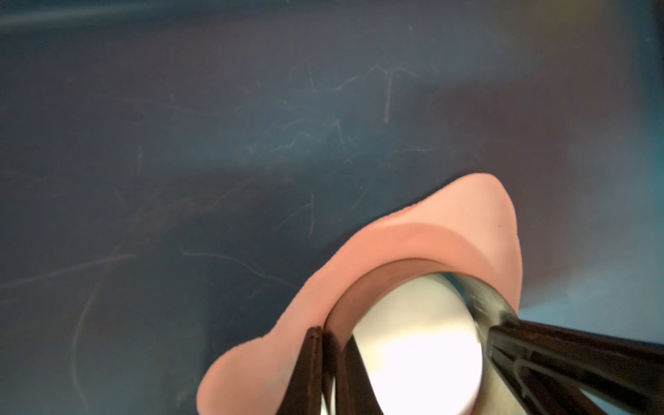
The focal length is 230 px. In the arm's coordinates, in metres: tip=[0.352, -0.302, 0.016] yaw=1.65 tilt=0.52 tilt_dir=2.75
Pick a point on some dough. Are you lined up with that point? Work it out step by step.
Dough: at (413, 233)
Where the gripper would land: (329, 337)
Offset right in the image ~ 0.038 m
Offset up in the image ~ 0.038 m
Image right, in the arm's axes = (cos(yaw), sin(yaw)) = (cos(1.65), sin(1.65)) = (-0.079, 0.997)
Image up, in the arm's axes = (-sin(yaw), cos(yaw)) = (-0.997, -0.079)
Move = offset right * image right + offset up * image up = 0.038 * (-0.079, 0.997) + 0.038 * (-0.997, -0.079) = (-0.041, 0.035) m
Goal = tip + move = (0.352, -0.302) + (-0.041, 0.035) = (0.311, -0.267) m
Distance to move = sqrt((-0.041)**2 + 0.035**2) = 0.054 m
Lined up (within 0.02 m)? 0.054 >= 0.02, so no
